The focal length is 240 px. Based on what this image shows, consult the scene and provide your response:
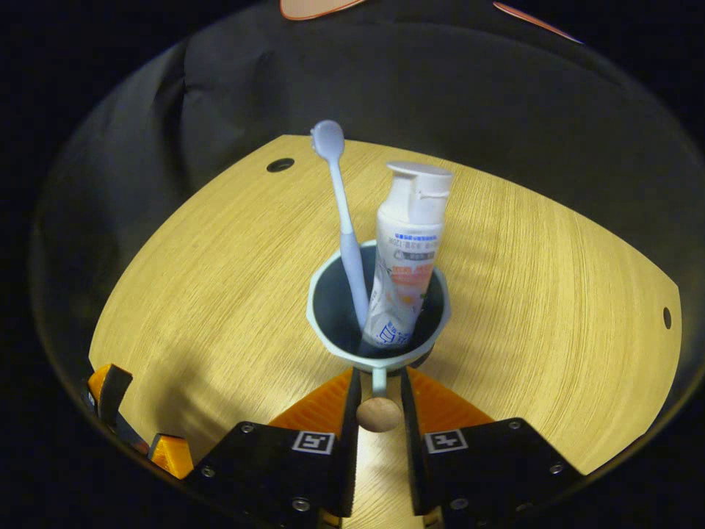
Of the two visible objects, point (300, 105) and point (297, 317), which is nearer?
point (297, 317)

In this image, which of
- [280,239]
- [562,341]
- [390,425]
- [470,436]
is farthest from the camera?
[280,239]

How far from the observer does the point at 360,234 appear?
0.326 meters

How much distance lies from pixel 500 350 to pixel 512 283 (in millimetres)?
99

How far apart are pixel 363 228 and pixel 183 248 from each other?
373 mm

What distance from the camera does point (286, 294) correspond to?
0.933ft

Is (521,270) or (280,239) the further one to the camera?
(280,239)

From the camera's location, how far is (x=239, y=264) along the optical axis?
0.333 m

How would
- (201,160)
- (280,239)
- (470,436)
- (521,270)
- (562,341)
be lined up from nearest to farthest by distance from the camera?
(470,436) → (562,341) → (521,270) → (280,239) → (201,160)

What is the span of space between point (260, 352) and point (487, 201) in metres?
0.417

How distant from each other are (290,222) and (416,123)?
1.046 ft

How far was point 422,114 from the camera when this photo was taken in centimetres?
33.8

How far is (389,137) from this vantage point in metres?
0.441

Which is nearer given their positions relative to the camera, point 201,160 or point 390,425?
point 390,425

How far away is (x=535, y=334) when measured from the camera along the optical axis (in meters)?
0.197

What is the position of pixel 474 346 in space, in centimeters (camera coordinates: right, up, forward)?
(12.6, -9.8, 21.0)

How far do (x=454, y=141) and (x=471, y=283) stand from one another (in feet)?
1.019

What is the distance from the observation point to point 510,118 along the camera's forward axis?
0.237 m

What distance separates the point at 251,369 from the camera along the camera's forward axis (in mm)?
229

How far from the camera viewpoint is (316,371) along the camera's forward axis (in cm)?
21.9

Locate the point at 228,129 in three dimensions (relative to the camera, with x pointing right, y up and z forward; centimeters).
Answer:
(-30.6, 36.4, 41.6)

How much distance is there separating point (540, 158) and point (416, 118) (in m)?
0.244

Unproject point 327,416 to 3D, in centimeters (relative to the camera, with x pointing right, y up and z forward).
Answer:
(-1.3, -7.5, 8.3)
